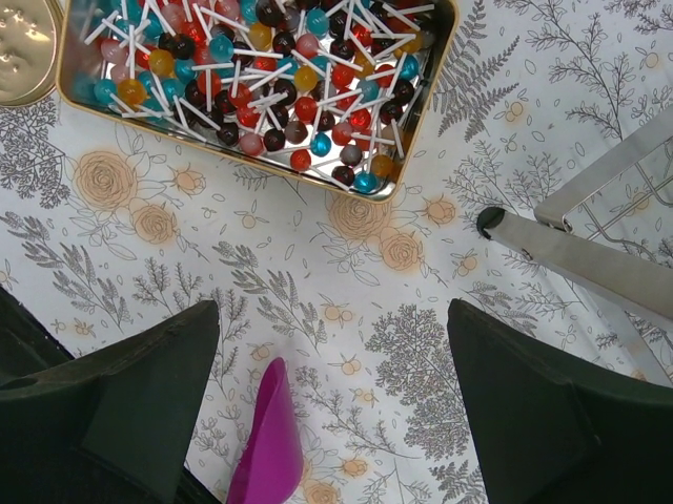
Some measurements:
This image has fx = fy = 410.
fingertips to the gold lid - 25 centimeters
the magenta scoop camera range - 27 centimeters
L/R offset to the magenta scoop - left by 4 centimeters
